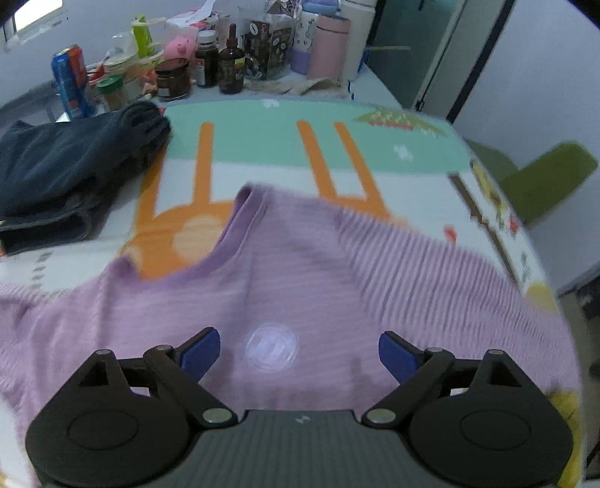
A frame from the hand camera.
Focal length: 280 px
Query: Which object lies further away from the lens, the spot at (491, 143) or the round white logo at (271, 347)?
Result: spot at (491, 143)
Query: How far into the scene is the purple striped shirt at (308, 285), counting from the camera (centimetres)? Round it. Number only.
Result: 25
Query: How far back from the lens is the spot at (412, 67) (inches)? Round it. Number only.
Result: 59
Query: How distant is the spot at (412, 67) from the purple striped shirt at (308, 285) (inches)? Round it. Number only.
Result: 80
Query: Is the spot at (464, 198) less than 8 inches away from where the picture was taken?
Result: no
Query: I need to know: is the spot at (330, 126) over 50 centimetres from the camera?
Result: no
